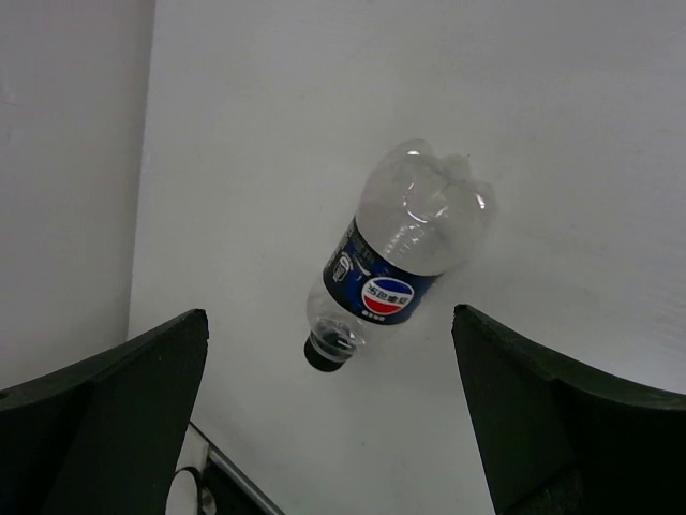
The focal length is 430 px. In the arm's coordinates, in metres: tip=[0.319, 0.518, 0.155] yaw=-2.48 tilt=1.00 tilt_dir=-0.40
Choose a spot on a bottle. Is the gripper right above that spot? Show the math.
Bottle: at (424, 214)
Where the gripper would land: (462, 284)
Offset right in the image: about -0.001 m
Offset up in the image: about 0.038 m
Image right, in the arm's axes = (cos(yaw), sin(yaw)) = (cos(-2.48), sin(-2.48)) = (-0.789, -0.614)
Image up, in the arm's axes = (-sin(yaw), cos(yaw)) = (0.614, -0.789)
Move = offset right * image right + offset up * image up = -0.001 * (-0.789, -0.614) + 0.038 * (0.614, -0.789) = (0.024, -0.029) m
Goal = tip + move = (0.319, 0.518) + (0.024, -0.029) = (0.343, 0.489) m
Distance to move = sqrt(0.024^2 + (-0.029)^2) = 0.038 m
Lined up (within 0.02 m)? 0.038 >= 0.02, so no
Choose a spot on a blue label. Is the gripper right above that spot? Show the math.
Blue label: at (375, 290)
Where the gripper would land: (462, 284)
Offset right in the image: about -0.023 m
Offset up in the image: about 0.000 m
Image right, in the arm's axes = (cos(yaw), sin(yaw)) = (cos(-2.48), sin(-2.48)) = (-0.789, -0.614)
Image up, in the arm's axes = (-sin(yaw), cos(yaw)) = (0.614, -0.789)
Move = offset right * image right + offset up * image up = -0.023 * (-0.789, -0.614) + 0.000 * (0.614, -0.789) = (0.018, 0.014) m
Goal = tip + move = (0.319, 0.518) + (0.018, 0.014) = (0.337, 0.532) m
Distance to move = sqrt(0.018^2 + 0.014^2) = 0.023 m
Lined up (within 0.02 m)? 0.023 >= 0.02, so no
